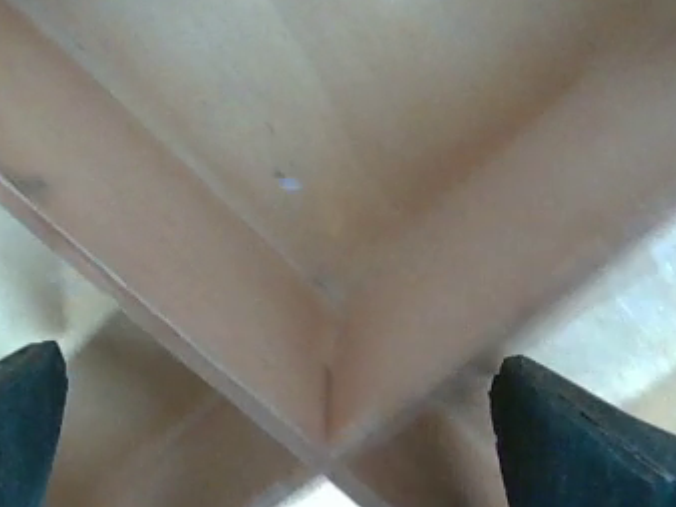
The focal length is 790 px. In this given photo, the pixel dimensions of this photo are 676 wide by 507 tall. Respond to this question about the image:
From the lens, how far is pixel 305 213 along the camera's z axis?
14.7 cm

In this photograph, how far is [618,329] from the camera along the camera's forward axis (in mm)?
159

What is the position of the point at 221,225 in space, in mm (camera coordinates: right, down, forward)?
(-21, -5, 138)

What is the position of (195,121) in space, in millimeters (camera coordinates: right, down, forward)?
(-25, -23, 139)

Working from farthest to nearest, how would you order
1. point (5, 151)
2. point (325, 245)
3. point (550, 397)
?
1. point (325, 245)
2. point (550, 397)
3. point (5, 151)

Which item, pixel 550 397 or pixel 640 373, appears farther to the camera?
pixel 640 373

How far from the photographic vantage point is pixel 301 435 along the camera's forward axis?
116 mm

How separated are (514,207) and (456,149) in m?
0.02

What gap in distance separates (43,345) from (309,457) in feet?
0.18

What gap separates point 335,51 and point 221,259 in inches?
1.60

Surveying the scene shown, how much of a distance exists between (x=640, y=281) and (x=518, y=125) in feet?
0.13

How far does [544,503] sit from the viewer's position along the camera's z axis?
0.393 ft

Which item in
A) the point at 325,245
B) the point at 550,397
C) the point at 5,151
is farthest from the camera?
the point at 325,245

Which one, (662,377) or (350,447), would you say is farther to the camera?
(662,377)

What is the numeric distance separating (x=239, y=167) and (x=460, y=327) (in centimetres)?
5.1

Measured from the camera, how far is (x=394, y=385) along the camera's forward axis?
120 mm

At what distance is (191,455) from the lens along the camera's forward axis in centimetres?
14.9

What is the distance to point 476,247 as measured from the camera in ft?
0.43

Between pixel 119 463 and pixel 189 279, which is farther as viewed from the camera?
pixel 119 463

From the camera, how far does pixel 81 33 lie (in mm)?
131

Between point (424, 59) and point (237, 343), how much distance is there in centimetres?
5.9

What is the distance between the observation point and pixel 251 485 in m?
0.13

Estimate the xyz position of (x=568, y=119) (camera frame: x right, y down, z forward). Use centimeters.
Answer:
(3.9, -2.3, 13.6)
